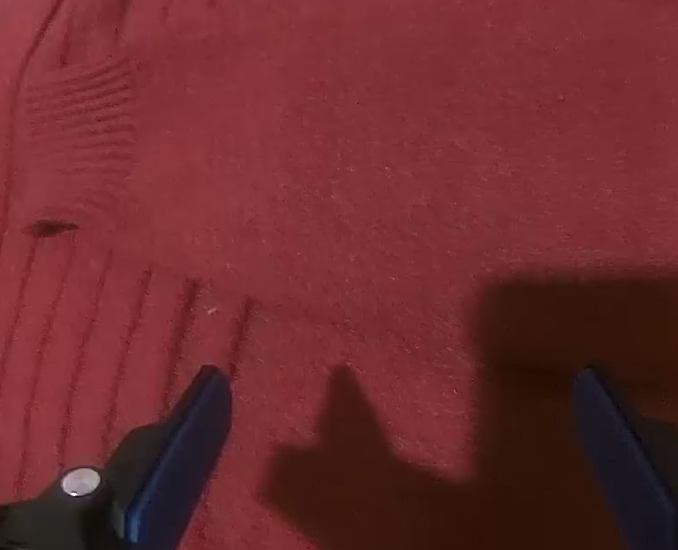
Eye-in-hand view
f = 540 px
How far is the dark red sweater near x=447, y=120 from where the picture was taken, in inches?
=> 6.5
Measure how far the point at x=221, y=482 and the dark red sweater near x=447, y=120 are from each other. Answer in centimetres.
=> 13.6
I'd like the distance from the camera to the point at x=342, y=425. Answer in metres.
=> 0.157
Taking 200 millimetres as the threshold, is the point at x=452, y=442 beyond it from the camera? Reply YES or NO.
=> NO.
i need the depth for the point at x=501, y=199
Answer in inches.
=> 6.2
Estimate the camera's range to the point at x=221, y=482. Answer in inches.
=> 6.4
